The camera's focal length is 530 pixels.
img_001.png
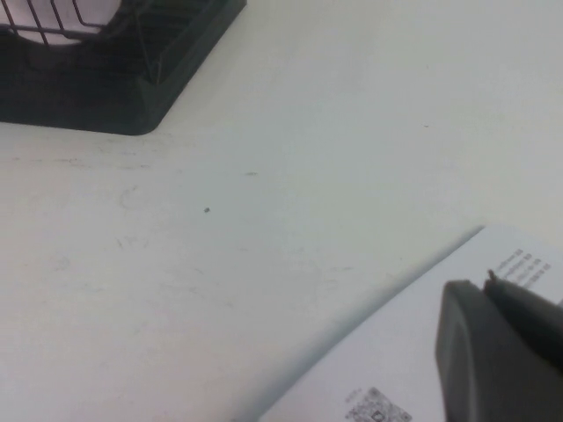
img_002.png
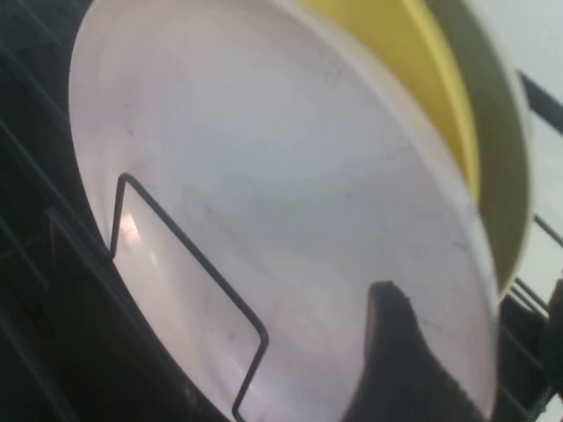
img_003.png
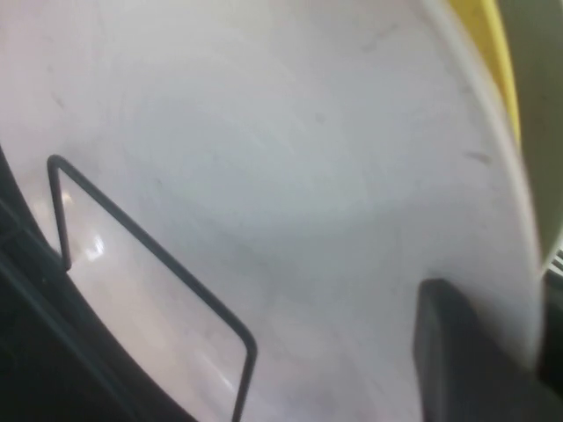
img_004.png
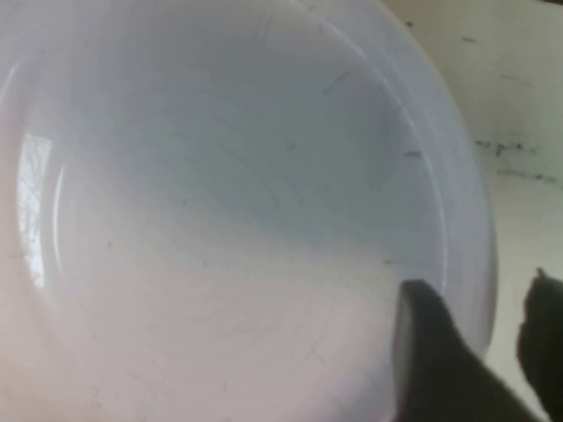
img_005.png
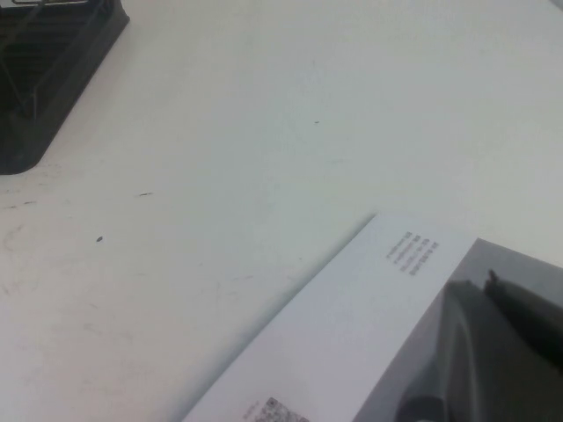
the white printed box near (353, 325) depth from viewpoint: 257 millimetres
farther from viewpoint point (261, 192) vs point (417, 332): point (261, 192)
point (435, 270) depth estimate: 280 millimetres
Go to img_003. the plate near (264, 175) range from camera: 137 millimetres
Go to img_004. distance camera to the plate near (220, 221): 175 millimetres
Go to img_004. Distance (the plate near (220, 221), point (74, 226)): 61 millimetres
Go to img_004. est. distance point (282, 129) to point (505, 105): 62 millimetres
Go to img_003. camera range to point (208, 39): 123 millimetres
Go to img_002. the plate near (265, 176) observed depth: 176 millimetres
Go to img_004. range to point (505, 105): 139 millimetres
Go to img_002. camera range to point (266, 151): 171 millimetres
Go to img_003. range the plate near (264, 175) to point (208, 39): 36 millimetres
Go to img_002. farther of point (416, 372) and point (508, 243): point (508, 243)
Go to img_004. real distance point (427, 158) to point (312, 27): 50 millimetres
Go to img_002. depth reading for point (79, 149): 216 millimetres
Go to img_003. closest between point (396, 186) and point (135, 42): point (396, 186)
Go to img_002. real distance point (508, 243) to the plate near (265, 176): 77 millimetres
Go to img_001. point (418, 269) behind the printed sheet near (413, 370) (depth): 56 millimetres
